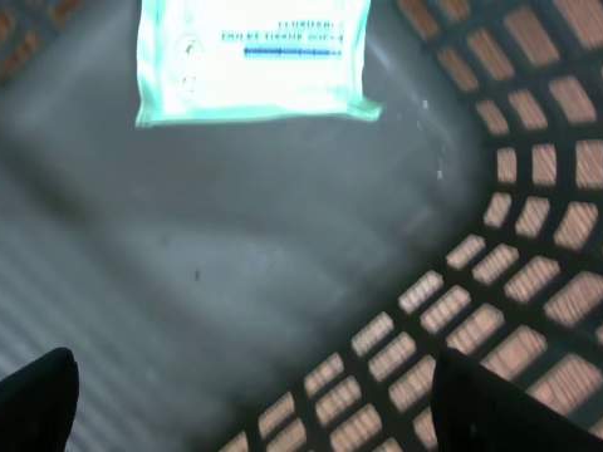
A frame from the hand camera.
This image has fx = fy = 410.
> how far till the fingertips are even with the teal packet at pixel (248, 60)
A rough figure will do.
About 0.15 metres
> Shift the hand to face the teal packet at pixel (248, 60): how much over and up or down? A rough figure will do.
0.00 metres to the right; 0.06 metres up
